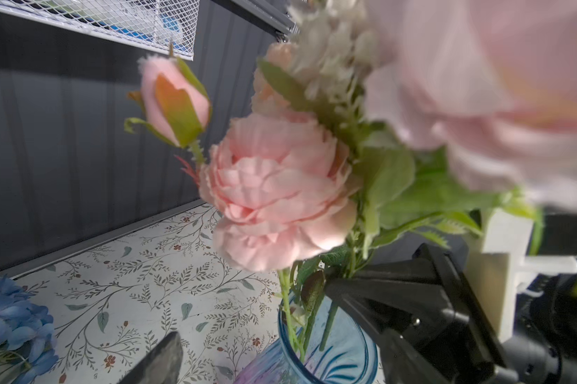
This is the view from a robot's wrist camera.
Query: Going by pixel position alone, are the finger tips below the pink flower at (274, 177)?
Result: Yes.
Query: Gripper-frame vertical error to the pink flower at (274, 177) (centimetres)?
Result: The up/down offset of the pink flower at (274, 177) from the tool axis, in gripper coordinates, is 5.6 cm up.
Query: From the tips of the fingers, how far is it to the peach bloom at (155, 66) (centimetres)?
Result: The straight-line distance between the gripper tips and the peach bloom at (155, 66) is 11.9 cm.
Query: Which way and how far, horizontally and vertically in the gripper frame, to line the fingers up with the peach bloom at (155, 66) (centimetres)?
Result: The alignment correction needed for the peach bloom at (155, 66) in the gripper's frame is 5.1 cm left and 9.4 cm up.
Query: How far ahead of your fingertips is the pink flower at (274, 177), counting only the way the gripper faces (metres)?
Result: Along the gripper's pointing direction, the pink flower at (274, 177) lies ahead of the fingertips by 0.027 m.
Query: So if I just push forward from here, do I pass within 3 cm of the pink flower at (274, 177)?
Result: No
